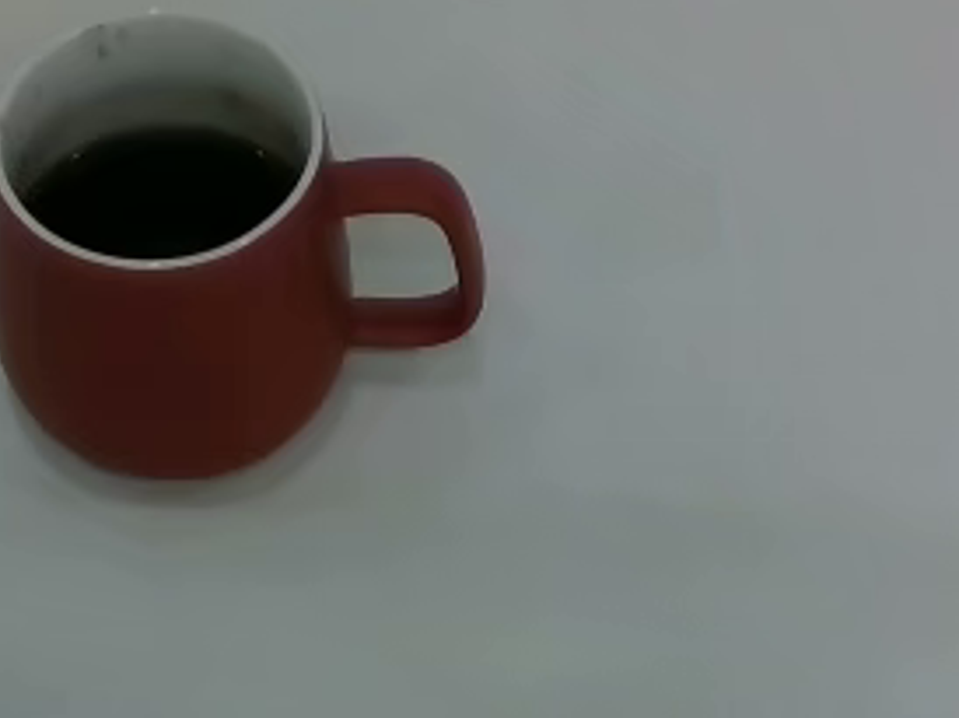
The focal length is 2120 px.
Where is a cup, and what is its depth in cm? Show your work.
Location: (162, 327)
Edges: (81, 37), (313, 412)
Apparent size = √((313 - 81)² + (412 - 37)²) = 441 px
Actual size ≈ 11.0 cm
Depth = focal length × actual size / apparent size = 2120 × 11.0 / 441 = 52.9 cm
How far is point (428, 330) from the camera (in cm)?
57.0
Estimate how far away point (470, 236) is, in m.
0.546
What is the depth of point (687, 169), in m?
0.623
